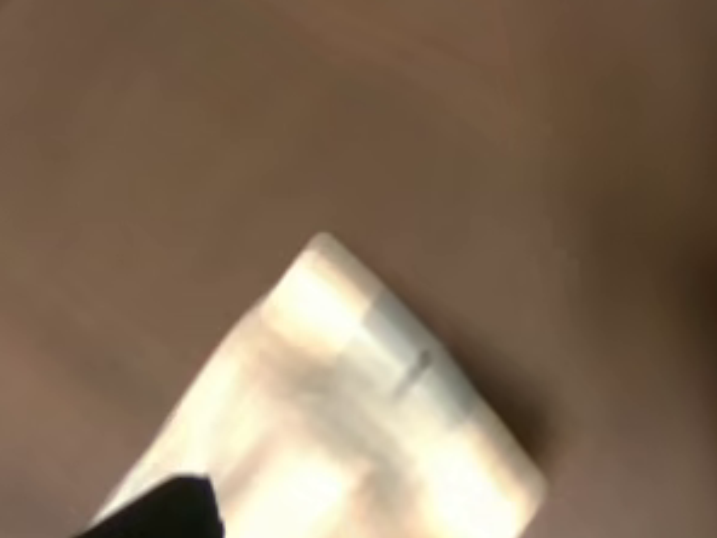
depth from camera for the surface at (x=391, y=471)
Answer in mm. 293 millimetres.
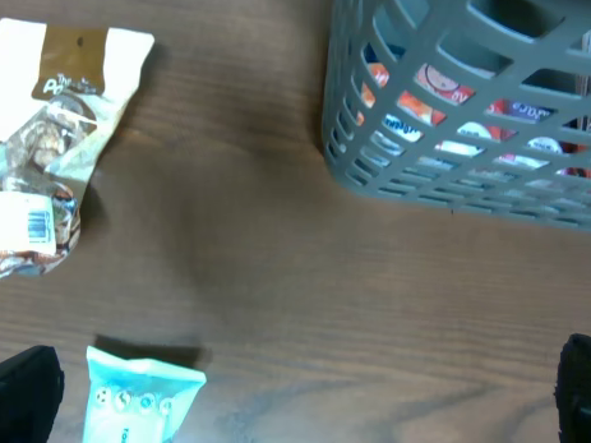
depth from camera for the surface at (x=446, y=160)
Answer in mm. 248 millimetres.
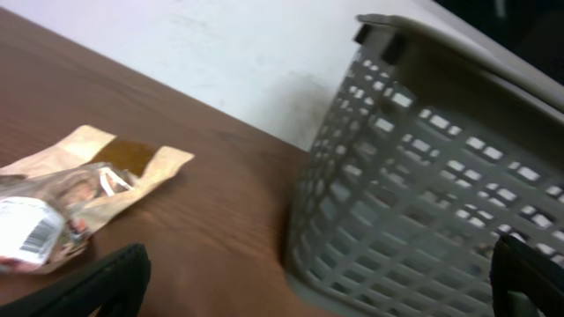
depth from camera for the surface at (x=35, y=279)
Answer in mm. 212 millimetres.
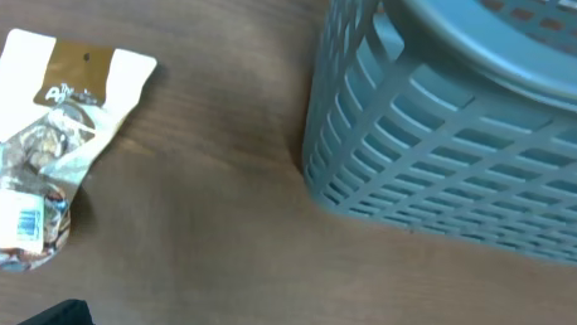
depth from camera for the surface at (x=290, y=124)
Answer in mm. 422 millimetres.
